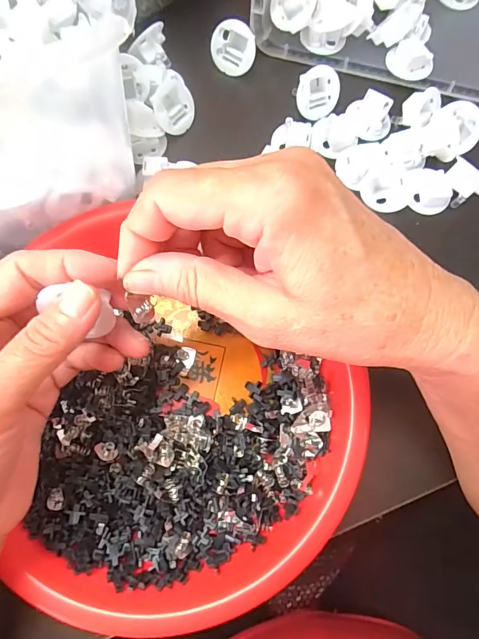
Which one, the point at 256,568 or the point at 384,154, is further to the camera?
the point at 384,154

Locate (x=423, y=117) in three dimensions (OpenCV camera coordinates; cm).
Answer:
(12.6, -13.8, 28.2)

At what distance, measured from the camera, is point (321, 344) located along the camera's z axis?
0.15 m

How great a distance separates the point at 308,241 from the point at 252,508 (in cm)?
16.0

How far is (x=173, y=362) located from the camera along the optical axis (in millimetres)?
250

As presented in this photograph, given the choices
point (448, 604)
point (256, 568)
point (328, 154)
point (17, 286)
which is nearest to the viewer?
point (17, 286)

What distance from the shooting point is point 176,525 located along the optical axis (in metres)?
0.23

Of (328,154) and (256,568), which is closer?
(256,568)

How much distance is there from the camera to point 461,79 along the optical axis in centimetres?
31.6

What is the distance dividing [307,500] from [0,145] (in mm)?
248

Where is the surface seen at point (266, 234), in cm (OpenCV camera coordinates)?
(0.9, -2.8, 13.4)

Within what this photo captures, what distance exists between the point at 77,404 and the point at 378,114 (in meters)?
0.27

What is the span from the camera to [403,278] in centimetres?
14.2

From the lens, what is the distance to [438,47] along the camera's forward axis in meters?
0.33

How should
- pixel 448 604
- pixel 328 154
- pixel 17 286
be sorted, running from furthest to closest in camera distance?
pixel 448 604
pixel 328 154
pixel 17 286

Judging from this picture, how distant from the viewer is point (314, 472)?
22.8 centimetres

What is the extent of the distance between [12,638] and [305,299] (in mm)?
248

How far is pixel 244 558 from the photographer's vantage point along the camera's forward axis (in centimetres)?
22.0

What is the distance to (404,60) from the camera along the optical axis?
0.941 ft

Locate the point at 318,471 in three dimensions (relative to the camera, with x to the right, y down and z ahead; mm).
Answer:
(43, 84, 228)

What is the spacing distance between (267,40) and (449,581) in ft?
1.64

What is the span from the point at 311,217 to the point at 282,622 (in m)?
0.36
